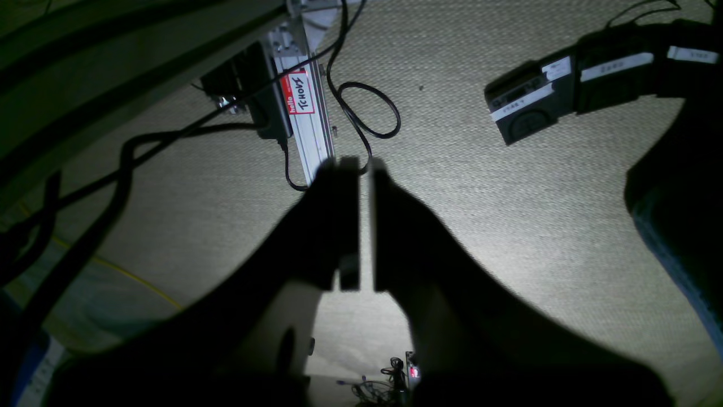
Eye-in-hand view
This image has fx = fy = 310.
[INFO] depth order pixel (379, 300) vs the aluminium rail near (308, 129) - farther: pixel (379, 300)
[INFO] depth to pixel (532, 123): 20.7 in
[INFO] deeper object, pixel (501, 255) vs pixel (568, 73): pixel (501, 255)
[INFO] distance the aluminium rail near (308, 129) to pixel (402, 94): 8.4 in
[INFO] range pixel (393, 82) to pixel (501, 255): 22.3 in
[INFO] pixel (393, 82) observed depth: 24.9 in
